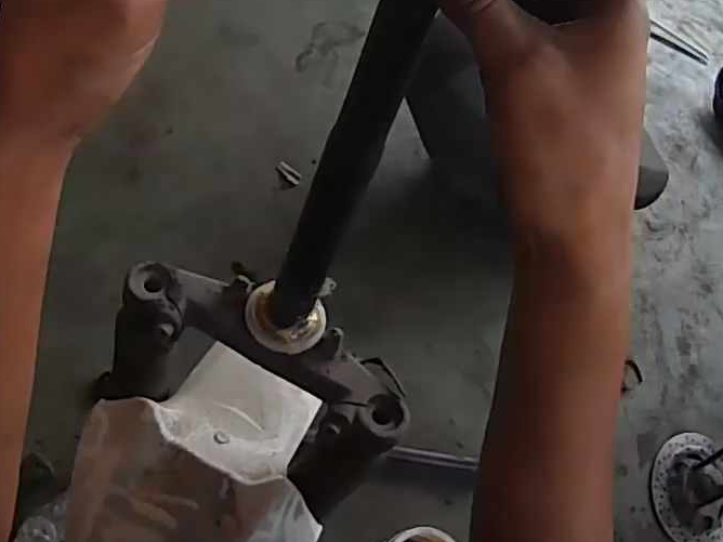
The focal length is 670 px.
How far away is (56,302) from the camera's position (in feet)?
2.990

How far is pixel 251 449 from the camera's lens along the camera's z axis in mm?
551

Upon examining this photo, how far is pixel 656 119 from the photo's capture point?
1.676 meters

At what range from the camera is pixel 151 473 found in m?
0.509

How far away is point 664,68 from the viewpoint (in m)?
1.896

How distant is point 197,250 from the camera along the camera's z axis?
1017mm

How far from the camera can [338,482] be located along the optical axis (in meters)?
0.499

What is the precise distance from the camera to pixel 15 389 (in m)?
0.269

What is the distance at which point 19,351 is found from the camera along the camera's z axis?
261 mm
